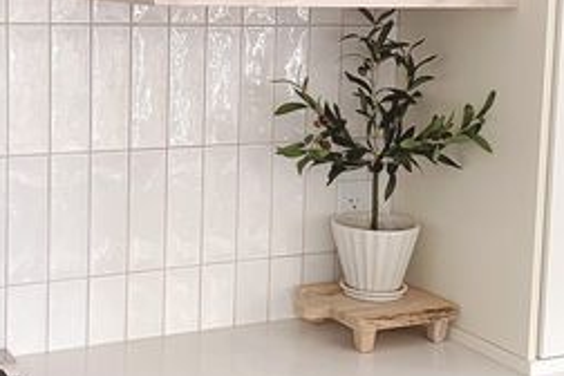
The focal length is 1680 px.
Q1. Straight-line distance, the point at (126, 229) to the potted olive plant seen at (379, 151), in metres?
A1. 0.432 metres

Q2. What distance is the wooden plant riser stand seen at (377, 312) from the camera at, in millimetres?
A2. 2424 millimetres

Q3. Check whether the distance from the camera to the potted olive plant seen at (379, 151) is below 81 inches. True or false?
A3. false

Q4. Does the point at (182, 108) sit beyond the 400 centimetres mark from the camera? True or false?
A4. false

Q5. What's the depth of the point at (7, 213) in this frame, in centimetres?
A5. 233.1 centimetres

